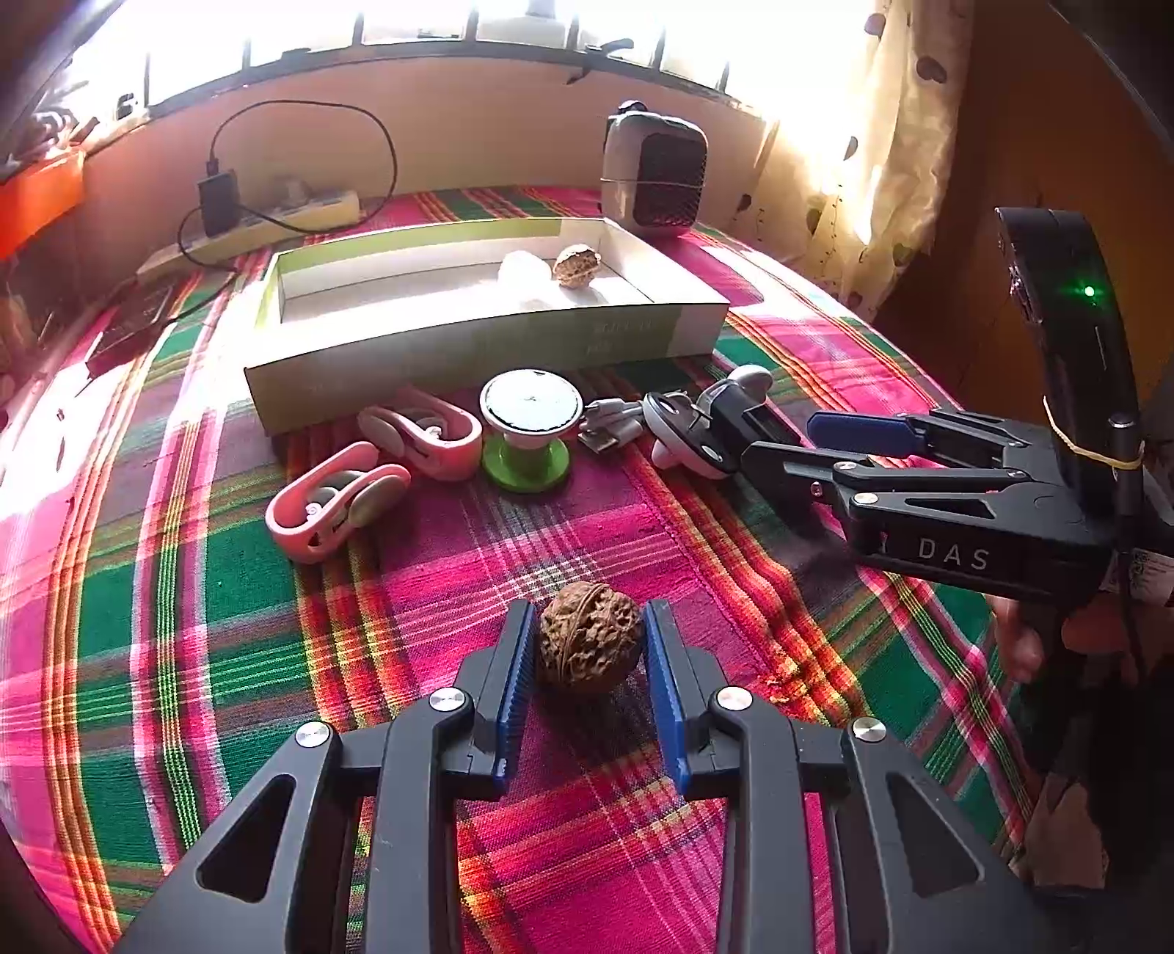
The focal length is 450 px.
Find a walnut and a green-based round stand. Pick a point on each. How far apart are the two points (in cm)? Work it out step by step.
Walnut: pixel (588, 630), depth ≈ 10.8 cm
Green-based round stand: pixel (515, 468), depth ≈ 16.2 cm
Gap across the image ≈ 5.1 cm
Depth gap = 16.2 − 10.8 = 5.4 cm
Straight-line distance = √(gap across the image² + depth gap²) = √(5.1² + 5.4²) = 7.4 cm
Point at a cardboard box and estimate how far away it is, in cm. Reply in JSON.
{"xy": [365, 316], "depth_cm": 22.5}
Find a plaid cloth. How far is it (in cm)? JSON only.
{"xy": [254, 650], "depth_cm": 10.5}
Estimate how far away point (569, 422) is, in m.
0.144
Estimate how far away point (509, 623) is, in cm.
10.6
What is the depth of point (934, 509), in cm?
9.7
